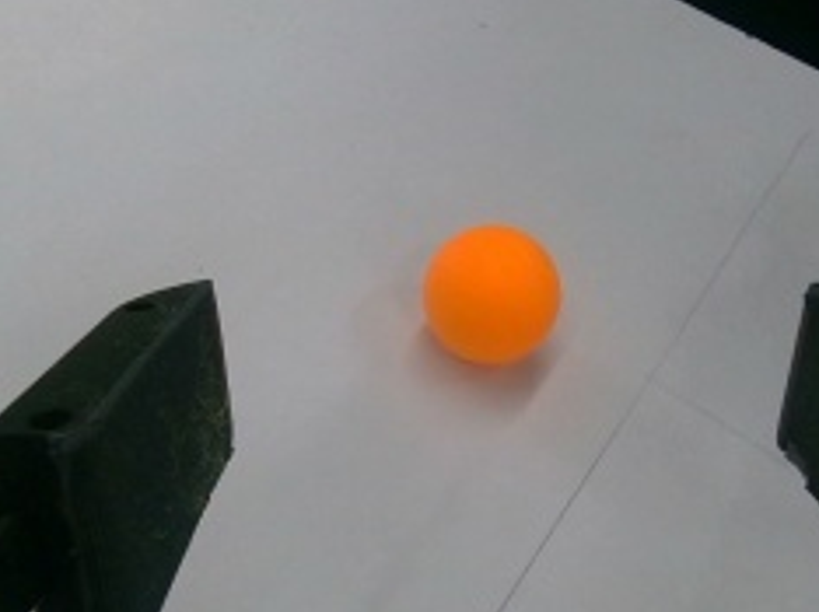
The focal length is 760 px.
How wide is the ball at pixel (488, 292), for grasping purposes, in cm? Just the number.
3.9
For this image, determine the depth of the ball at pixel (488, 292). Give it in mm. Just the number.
206
